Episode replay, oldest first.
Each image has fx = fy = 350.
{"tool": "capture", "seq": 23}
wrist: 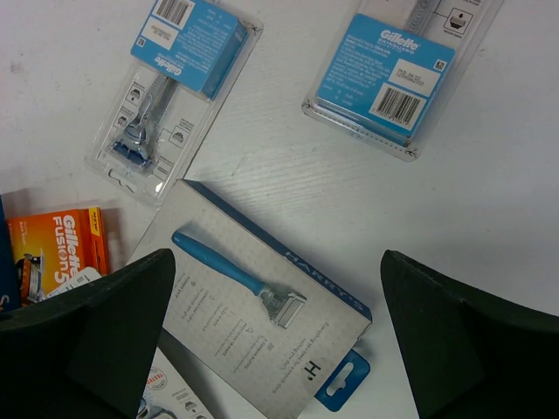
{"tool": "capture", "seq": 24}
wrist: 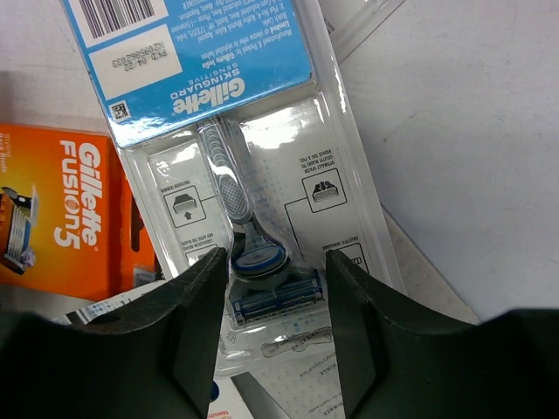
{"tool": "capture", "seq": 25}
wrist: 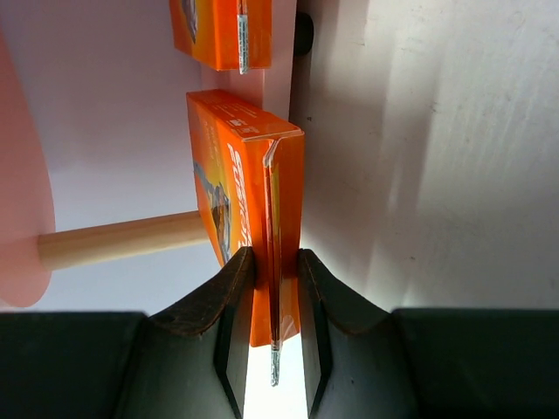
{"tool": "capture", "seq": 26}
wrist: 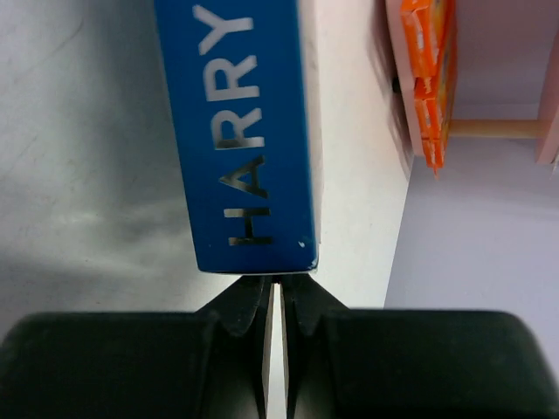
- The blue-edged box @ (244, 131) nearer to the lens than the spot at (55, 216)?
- Yes.
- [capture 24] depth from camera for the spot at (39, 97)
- 21.2 centimetres.
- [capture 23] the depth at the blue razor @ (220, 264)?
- 27.1 centimetres.
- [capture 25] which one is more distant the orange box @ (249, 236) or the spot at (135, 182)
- The spot at (135, 182).
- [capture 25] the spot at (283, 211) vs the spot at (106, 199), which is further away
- The spot at (106, 199).
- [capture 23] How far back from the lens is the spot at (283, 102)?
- 29.5 centimetres.
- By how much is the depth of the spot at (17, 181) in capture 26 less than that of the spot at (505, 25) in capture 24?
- 6.4 centimetres.
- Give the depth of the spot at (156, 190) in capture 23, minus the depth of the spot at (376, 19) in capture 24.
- 15.0 centimetres.
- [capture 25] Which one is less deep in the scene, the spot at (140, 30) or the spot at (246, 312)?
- The spot at (246, 312).
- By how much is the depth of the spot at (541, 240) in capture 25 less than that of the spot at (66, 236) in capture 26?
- 3.1 centimetres.
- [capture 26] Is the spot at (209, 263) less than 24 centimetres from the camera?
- Yes.
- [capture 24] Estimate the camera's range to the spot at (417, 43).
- 17.3 centimetres.
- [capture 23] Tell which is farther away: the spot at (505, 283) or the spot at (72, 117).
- The spot at (72, 117).
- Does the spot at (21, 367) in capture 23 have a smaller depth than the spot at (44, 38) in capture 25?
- Yes.
